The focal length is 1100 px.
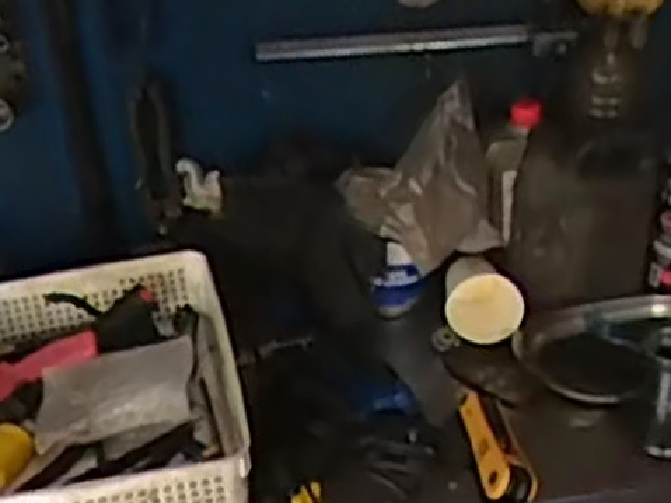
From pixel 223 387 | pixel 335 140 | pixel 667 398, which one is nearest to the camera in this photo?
pixel 667 398

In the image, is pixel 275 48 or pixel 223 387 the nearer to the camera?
pixel 223 387

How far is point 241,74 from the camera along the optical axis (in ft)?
3.64

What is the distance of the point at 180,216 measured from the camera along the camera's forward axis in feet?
3.76

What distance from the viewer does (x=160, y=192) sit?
3.729 ft

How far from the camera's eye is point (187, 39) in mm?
1081

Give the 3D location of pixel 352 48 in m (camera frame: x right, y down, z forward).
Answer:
(0.017, -0.203, 1.097)

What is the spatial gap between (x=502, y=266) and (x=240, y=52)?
0.34 m

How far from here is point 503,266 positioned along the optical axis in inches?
42.25

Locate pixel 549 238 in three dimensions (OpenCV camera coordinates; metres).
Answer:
(0.198, -0.012, 1.031)

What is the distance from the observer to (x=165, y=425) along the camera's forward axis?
93.7cm

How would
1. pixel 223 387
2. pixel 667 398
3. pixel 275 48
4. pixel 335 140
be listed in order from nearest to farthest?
pixel 667 398 < pixel 223 387 < pixel 275 48 < pixel 335 140

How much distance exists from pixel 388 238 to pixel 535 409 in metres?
0.21

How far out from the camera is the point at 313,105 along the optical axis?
1.18 metres

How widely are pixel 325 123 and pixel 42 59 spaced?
0.32 m

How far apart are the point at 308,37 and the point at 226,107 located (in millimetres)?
112

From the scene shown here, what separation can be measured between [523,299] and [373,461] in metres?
0.23

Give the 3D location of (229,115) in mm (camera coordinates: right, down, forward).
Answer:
(-109, -139, 1123)

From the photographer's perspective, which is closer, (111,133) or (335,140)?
(111,133)

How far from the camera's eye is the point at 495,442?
0.89m

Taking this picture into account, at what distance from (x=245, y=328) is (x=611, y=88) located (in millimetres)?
455

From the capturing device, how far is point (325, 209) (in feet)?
3.49
